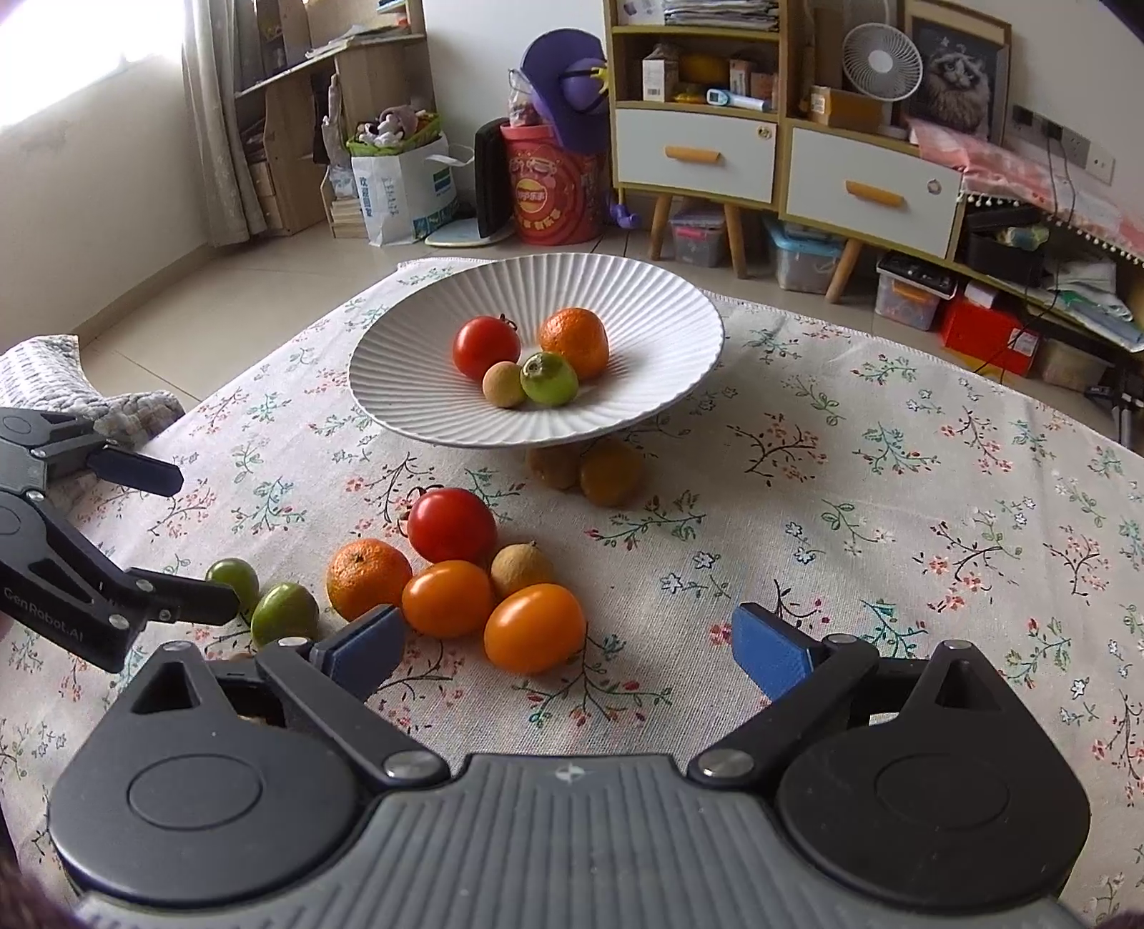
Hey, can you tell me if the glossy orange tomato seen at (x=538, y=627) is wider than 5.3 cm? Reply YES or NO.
NO
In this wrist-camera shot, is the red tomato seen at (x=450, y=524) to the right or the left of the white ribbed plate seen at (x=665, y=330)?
Left
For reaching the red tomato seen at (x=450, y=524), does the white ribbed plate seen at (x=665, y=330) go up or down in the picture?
Down
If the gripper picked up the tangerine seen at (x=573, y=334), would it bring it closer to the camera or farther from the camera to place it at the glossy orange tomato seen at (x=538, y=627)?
Closer
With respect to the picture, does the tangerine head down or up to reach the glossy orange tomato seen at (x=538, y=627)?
Down
